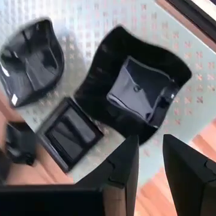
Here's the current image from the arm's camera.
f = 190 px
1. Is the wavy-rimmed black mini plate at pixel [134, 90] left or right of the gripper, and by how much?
Left 10 mm.
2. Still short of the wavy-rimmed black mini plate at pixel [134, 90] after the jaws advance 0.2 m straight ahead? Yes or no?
No.
